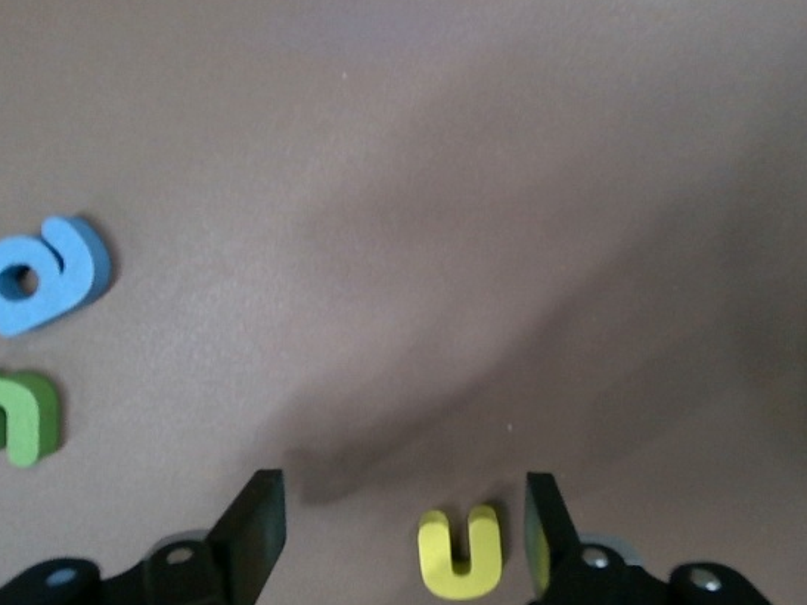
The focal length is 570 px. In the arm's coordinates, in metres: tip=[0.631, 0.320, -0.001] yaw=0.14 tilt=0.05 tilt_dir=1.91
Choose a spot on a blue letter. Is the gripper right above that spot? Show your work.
Blue letter: at (36, 278)
Where the gripper would land: (409, 491)
Error right in the image ≈ -0.104 m
Error up in the image ≈ 0.065 m
Image right, in the arm's axes = (cos(yaw), sin(yaw)) = (cos(0.14), sin(0.14)) = (0.990, 0.140)
Image up, in the arm's axes = (-sin(yaw), cos(yaw)) = (-0.140, 0.990)
Move = error right × image right + error up × image up = -0.104 × (0.990, 0.140) + 0.065 × (-0.140, 0.990) = (-0.112, 0.050) m
Target = tip + move = (0.631, 0.320) + (-0.112, 0.050) = (0.519, 0.370) m
Length of the move = √((-0.112)² + 0.050²) = 0.123 m
Lined up (within 0.02 m)? 0.123 ≥ 0.02, so no
